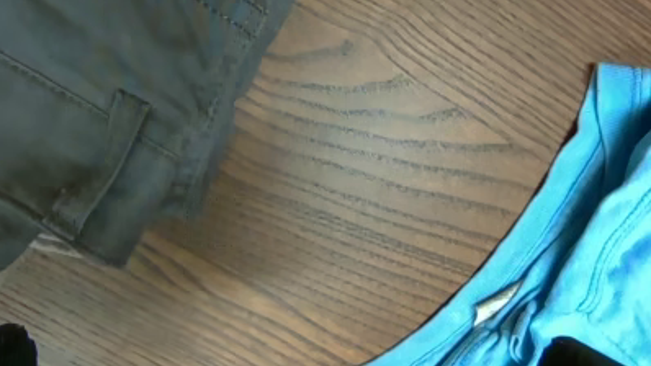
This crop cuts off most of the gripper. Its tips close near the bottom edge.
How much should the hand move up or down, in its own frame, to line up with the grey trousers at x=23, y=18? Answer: Up 43 mm
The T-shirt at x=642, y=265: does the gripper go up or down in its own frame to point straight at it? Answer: Down
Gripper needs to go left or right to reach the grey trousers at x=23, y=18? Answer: Left
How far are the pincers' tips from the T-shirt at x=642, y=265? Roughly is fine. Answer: Around 237 mm
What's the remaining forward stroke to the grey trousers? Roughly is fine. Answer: Around 87 mm
